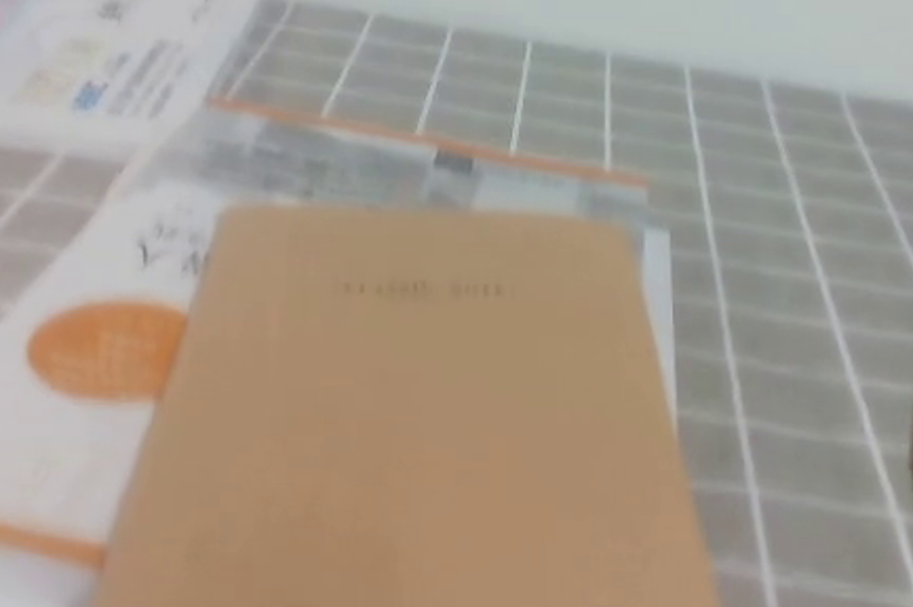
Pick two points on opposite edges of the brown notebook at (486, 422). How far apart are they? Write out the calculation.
Real size ≈ 13.7 cm
Endpoints: (154, 422), (669, 422)
Size in pixels = 669 − 154 = 515 px
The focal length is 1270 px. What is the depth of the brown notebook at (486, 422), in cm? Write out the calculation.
Depth = focal length × real size / size in pixels = 1270 × 13.7 / 515 = 33.8 cm
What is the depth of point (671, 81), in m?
0.754
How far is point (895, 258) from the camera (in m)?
0.590
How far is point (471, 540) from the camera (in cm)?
30.3
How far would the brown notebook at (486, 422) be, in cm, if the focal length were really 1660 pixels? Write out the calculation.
Depth = focal length × real size / size in pixels = 1660 × 13.7 / 515 = 44.2 cm
